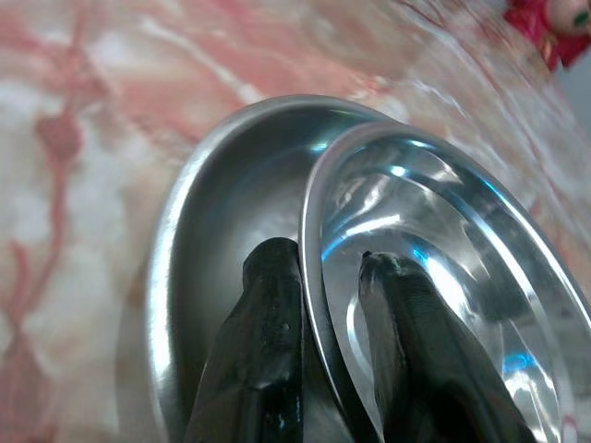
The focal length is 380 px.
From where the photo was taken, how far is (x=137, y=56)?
0.171 m

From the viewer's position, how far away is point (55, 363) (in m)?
0.099

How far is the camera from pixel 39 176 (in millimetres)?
121

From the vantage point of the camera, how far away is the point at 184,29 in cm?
19.9

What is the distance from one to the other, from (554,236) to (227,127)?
0.303m

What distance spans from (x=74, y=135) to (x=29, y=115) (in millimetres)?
15

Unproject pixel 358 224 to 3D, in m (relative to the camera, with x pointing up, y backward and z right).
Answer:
(-0.001, -0.155, 0.025)

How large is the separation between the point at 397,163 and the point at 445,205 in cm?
3.6

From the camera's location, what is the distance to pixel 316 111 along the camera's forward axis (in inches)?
6.28

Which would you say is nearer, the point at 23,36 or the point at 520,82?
the point at 23,36

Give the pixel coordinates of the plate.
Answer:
[223,194]

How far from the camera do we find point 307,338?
79 millimetres

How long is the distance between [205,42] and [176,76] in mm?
38

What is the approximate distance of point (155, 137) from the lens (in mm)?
153

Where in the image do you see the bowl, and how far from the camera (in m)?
(452, 239), 0.180 m

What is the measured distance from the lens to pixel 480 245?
0.589 feet

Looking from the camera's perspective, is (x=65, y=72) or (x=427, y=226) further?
(x=427, y=226)

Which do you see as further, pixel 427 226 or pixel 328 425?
pixel 427 226

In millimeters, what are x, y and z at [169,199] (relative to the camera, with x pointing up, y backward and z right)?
(6, -105, -37)
